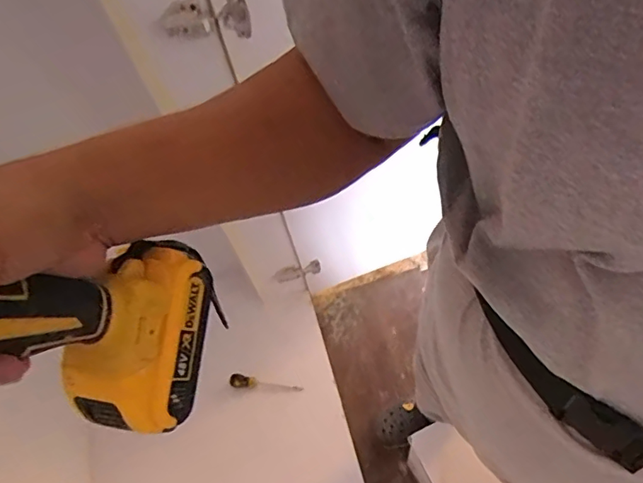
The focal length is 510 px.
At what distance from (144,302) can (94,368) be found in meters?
0.045

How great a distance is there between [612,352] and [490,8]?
16.4 centimetres

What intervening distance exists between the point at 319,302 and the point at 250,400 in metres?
0.343

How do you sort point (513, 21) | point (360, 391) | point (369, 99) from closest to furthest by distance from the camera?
point (513, 21) → point (369, 99) → point (360, 391)

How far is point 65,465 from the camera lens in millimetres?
1038

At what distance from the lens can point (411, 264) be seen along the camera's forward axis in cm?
148.0

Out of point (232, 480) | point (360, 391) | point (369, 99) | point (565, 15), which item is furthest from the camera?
point (360, 391)

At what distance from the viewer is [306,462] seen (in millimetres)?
1141

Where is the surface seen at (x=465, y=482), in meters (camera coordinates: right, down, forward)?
(0.263, 0.441, 0.849)

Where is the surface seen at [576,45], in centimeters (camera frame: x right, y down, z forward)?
(9.5, -7.2, 18.4)

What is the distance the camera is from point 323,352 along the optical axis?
4.256ft

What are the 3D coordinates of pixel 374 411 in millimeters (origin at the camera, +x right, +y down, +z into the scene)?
(134, 422, 1203)

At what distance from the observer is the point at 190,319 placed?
33.4 cm

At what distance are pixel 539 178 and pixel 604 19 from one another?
0.071 metres

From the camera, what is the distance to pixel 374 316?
4.572ft

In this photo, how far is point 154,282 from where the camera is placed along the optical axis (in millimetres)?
327

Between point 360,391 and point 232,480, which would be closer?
point 232,480

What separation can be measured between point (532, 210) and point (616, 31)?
8.7 centimetres

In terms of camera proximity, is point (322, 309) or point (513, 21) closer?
point (513, 21)

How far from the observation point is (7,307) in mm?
266

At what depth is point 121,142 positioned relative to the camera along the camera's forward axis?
32.1cm

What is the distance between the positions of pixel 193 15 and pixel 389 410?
90.1cm
